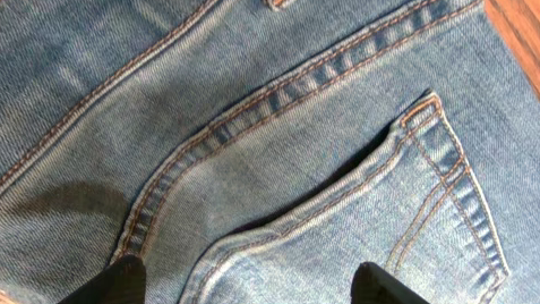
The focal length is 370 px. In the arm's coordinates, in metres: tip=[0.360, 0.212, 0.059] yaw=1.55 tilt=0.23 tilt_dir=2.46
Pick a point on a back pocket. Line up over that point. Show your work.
Back pocket: pixel (400, 217)
Going straight down, the gripper lands at: (228, 186)
Offset right in the image ~ 0.079 m
Offset up in the image ~ -0.019 m
Image right, in the arm's axes = (cos(yaw), sin(yaw)) = (cos(1.55), sin(1.55)) = (0.021, 1.000)
Image up, in the arm's axes = (-sin(yaw), cos(yaw)) = (-1.000, 0.021)
Move = offset right * image right + offset up * image up = 0.079 * (0.021, 1.000) + (-0.019) * (-1.000, 0.021) = (0.021, 0.079) m
New position = tip + move = (0.360, 0.212) + (0.021, 0.079) = (0.381, 0.291) m
Length of the move = sqrt(0.021**2 + 0.079**2) = 0.082 m
Lined up already (within 0.02 m)? 0.082 >= 0.02, so no
